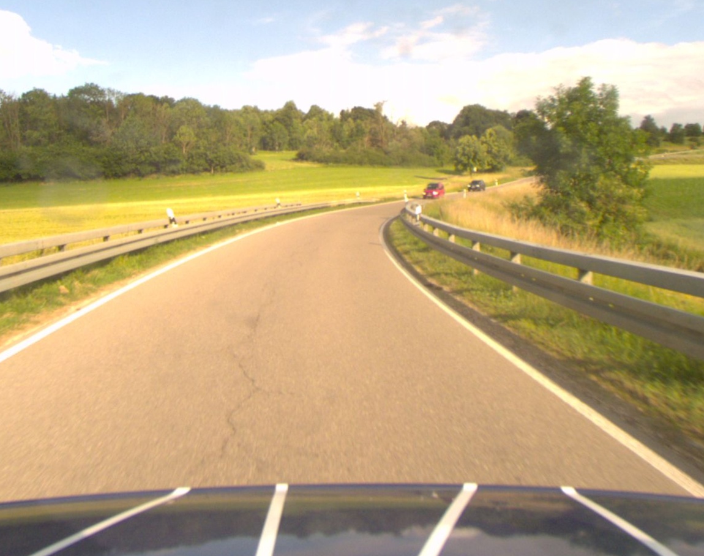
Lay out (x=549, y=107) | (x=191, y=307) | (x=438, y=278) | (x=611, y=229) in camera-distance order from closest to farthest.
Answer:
1. (x=191, y=307)
2. (x=438, y=278)
3. (x=611, y=229)
4. (x=549, y=107)

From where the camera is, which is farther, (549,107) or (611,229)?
(549,107)

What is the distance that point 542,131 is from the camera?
24.4 meters

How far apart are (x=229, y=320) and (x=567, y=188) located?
1916 centimetres

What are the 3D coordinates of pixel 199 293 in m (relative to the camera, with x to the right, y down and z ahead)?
(-2.67, 0.26, 9.34)

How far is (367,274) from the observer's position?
11744mm

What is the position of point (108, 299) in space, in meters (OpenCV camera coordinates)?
(-4.01, 0.36, 8.72)

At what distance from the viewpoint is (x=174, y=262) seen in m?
13.1

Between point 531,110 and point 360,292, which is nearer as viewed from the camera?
point 360,292

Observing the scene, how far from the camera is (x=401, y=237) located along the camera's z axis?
19.7m

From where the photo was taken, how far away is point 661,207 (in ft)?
220

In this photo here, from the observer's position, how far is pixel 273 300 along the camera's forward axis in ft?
28.9

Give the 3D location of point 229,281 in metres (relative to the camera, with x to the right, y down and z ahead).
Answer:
(-2.45, 0.06, 10.65)

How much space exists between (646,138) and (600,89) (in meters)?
2.82

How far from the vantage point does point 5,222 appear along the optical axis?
66.0 m

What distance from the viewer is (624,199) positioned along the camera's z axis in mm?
22502

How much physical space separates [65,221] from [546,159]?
60.0 meters

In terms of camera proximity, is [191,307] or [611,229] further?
[611,229]

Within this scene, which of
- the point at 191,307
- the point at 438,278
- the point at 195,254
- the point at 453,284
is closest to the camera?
the point at 191,307

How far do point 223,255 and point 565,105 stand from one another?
55.1ft

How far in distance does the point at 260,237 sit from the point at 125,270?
925 cm

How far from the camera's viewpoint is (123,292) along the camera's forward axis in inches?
366

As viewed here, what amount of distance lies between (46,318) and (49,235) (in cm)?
5364
